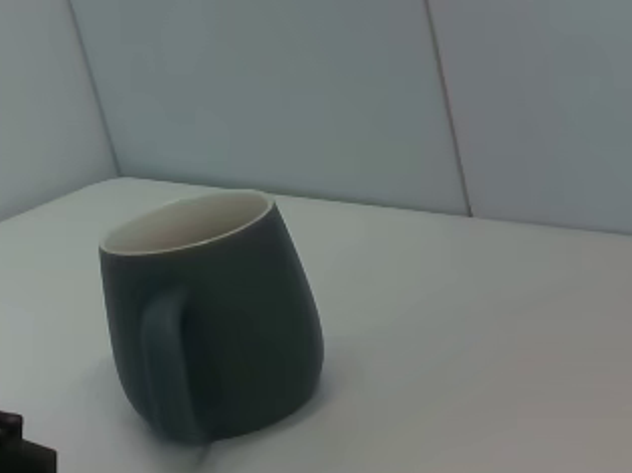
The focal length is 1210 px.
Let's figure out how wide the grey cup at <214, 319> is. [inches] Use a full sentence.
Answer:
The grey cup at <214, 319> measures 3.5 in across.
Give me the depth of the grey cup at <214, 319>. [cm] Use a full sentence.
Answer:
From the lens, the grey cup at <214, 319> is about 49.9 cm away.
